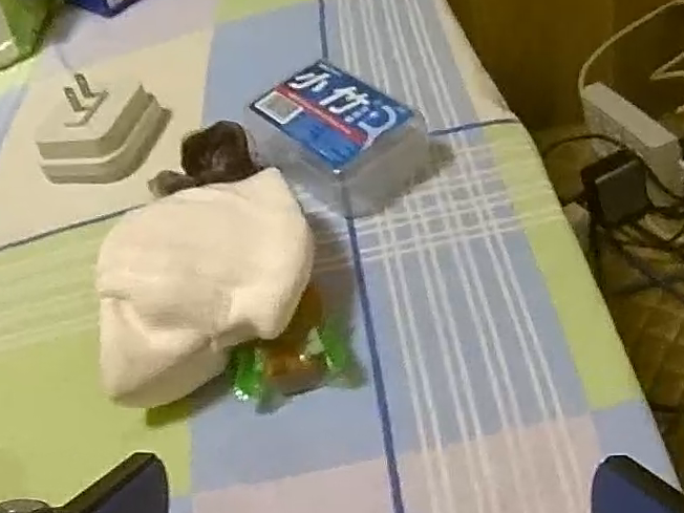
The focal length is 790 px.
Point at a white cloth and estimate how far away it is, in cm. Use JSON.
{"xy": [198, 286], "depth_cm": 29.2}
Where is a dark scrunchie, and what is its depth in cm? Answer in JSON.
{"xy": [214, 155], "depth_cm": 36.7}
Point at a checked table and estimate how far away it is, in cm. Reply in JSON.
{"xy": [487, 392], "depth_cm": 28.6}
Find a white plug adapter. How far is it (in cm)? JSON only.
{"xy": [99, 129], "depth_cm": 40.9}
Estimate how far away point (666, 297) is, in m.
0.703
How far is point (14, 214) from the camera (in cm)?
42.1
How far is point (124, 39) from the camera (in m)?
0.535
